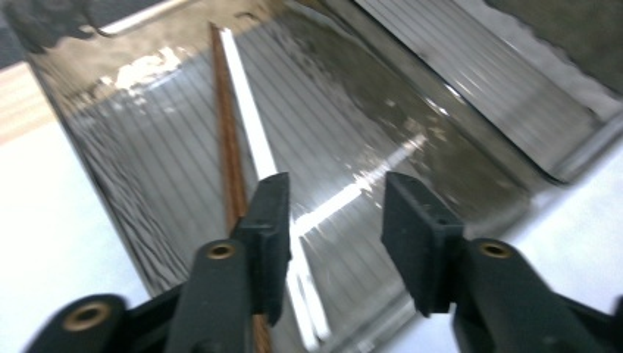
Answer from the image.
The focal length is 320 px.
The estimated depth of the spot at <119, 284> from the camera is 19 centimetres.
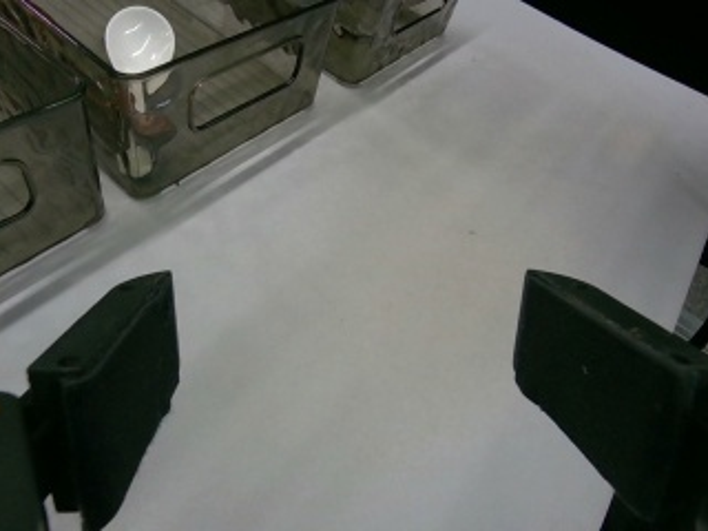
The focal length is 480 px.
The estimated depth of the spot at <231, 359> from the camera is 21 centimetres.
